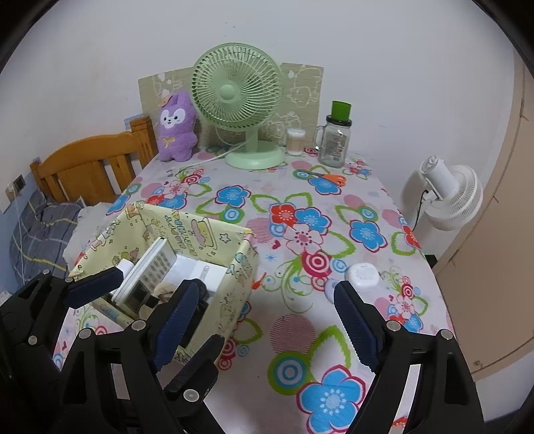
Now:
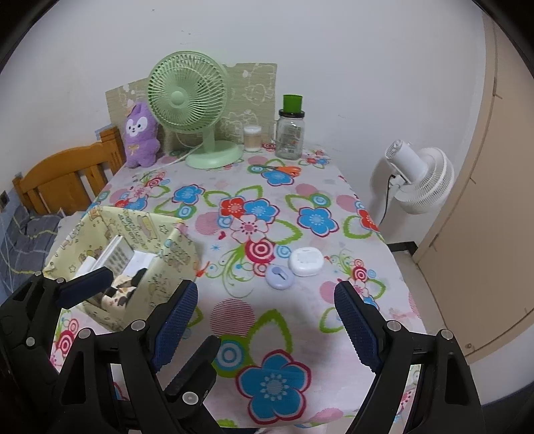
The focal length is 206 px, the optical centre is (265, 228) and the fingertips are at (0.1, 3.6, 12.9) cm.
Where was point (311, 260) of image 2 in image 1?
[368, 277]
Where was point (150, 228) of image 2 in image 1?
[206, 234]
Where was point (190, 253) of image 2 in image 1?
[253, 265]
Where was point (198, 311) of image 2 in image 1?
[256, 327]
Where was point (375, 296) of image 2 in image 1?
[420, 313]
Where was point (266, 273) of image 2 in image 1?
[324, 288]
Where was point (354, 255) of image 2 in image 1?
[402, 272]
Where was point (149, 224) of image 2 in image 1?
[206, 231]
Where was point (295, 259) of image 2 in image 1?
[354, 274]
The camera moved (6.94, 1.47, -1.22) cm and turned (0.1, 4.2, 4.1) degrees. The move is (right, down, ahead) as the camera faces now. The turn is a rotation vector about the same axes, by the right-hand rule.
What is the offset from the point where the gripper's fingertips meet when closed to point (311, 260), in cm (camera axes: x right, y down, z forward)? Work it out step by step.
In image 1: (368, 277)
Lens distortion: too large to triangulate
Depth ≈ 29.0 cm
Right of the camera ≈ 6.6 cm
Down from the camera ≈ 4.7 cm
Offset = (right, down, depth) - fingertips = (6.6, 4.7, 29.0) - (0.1, 3.6, 12.9) = (6.5, 1.1, 16.1) cm
Between the fingers? no
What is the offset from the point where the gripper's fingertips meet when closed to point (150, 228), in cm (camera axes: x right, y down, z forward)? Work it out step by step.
In image 1: (206, 234)
Lens distortion: too large to triangulate
Depth ≈ 25.3 cm
Right of the camera ≈ -15.9 cm
Down from the camera ≈ -0.1 cm
Offset = (right, down, depth) - fingertips = (-15.9, -0.1, 25.3) - (0.1, 3.6, 12.9) = (-16.0, -3.7, 12.4) cm
Between the fingers? no
